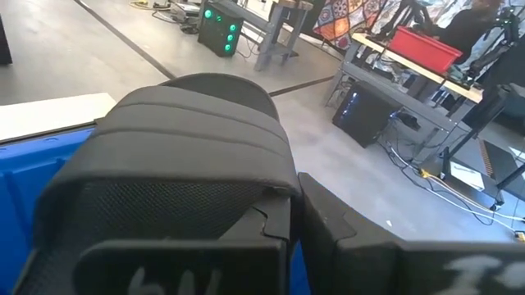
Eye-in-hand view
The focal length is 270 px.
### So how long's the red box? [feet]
approx. 1.7 feet

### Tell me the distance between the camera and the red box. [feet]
approx. 7.5 feet

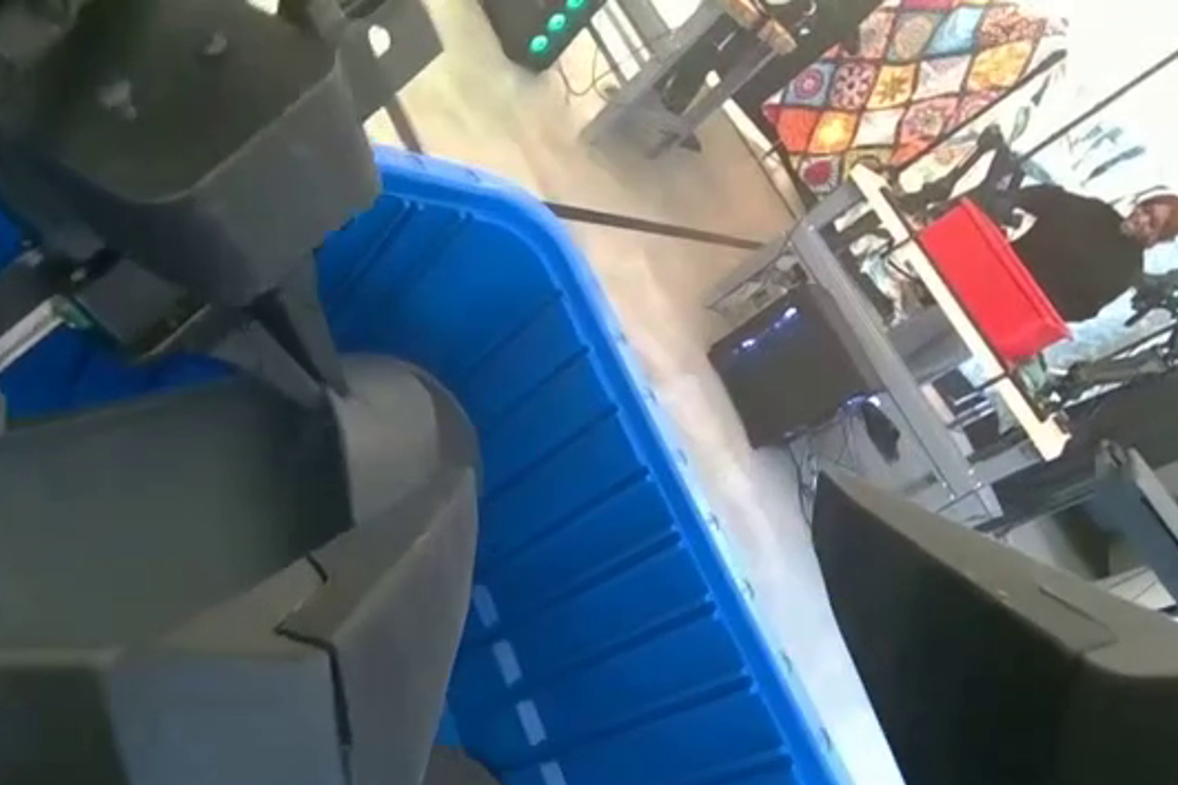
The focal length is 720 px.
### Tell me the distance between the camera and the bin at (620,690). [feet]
approx. 1.1 feet

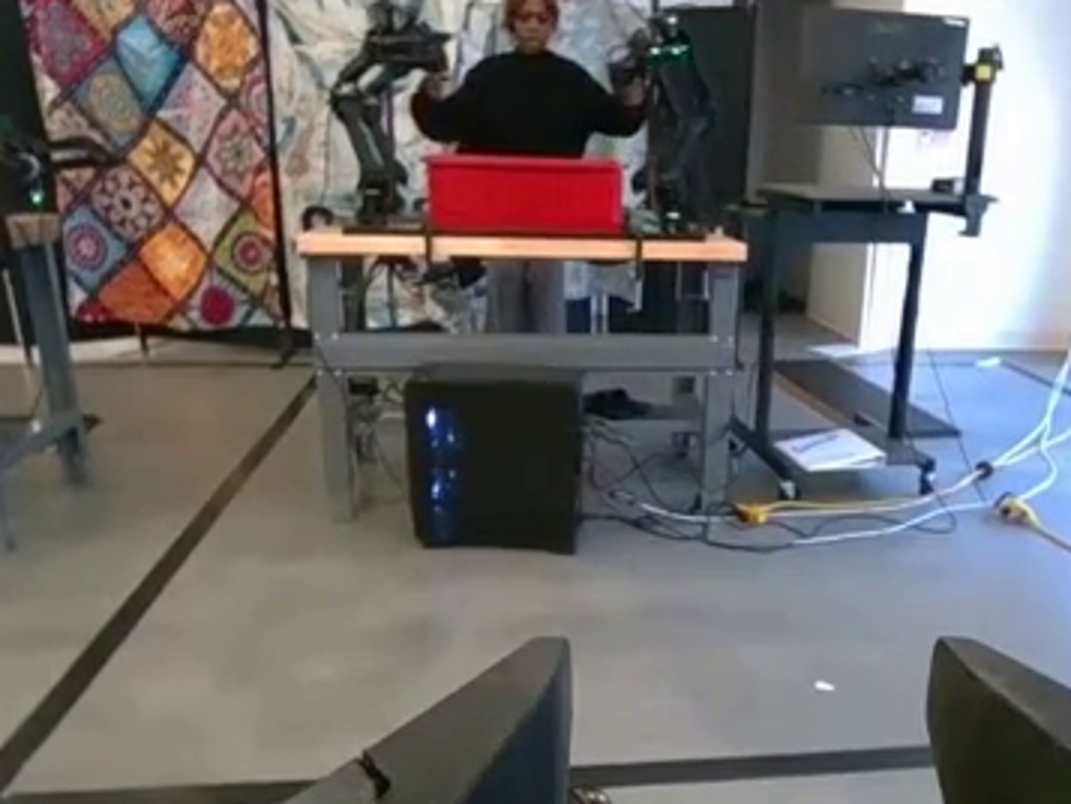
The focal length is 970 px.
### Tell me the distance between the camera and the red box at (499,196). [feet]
approx. 8.7 feet

